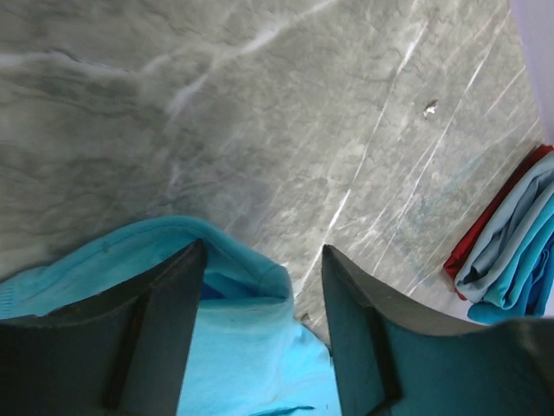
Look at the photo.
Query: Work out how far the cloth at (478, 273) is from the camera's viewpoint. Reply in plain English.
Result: Around 0.477 metres.
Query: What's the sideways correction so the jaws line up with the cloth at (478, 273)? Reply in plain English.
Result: Around 0.291 metres to the right.
